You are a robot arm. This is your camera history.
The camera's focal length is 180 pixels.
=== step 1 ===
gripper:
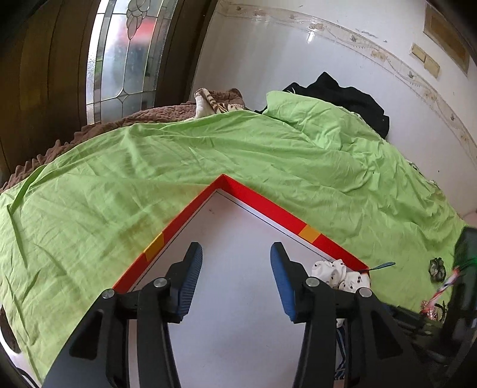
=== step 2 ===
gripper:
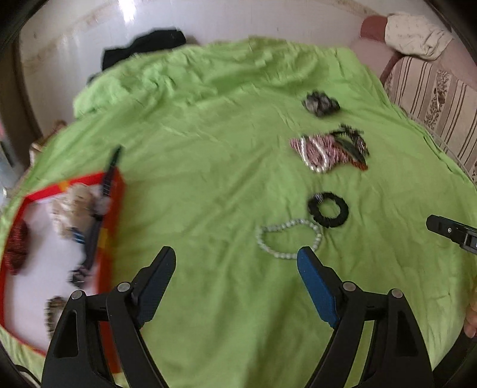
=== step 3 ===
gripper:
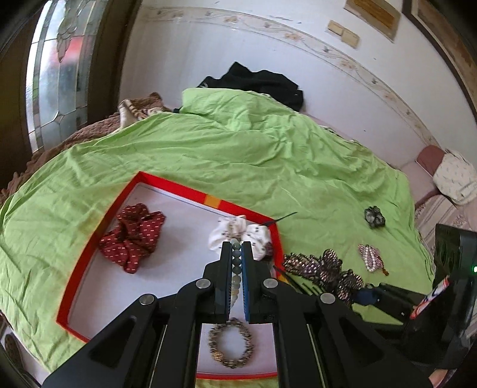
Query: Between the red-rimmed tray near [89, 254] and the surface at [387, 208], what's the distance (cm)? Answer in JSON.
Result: {"answer_cm": 90.0}
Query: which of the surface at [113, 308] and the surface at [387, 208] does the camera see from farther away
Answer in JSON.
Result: {"answer": "surface at [387, 208]"}
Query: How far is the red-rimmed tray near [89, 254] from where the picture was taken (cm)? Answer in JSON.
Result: {"answer_cm": 16.0}
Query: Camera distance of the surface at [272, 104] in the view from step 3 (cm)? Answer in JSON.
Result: {"answer_cm": 58.4}
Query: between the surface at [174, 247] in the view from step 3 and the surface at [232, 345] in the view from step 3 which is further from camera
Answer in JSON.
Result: {"answer": "surface at [174, 247] in the view from step 3"}
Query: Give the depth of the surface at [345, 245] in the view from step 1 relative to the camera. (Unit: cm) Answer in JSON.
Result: {"answer_cm": 27.4}
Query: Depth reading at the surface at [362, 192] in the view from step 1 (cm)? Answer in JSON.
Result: {"answer_cm": 42.9}
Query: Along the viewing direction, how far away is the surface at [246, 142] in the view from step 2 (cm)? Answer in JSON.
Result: {"answer_cm": 29.9}
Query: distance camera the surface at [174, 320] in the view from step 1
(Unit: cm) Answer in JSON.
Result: {"answer_cm": 6.3}
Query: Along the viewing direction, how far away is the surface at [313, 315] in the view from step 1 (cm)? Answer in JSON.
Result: {"answer_cm": 5.5}
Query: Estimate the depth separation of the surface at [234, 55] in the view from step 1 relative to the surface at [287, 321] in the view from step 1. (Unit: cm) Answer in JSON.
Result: {"answer_cm": 58.7}
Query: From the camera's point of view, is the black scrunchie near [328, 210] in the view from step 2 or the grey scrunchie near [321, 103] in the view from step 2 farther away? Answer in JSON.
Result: {"answer": "grey scrunchie"}
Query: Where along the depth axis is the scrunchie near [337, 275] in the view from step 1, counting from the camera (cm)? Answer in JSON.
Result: {"answer_cm": 16.3}
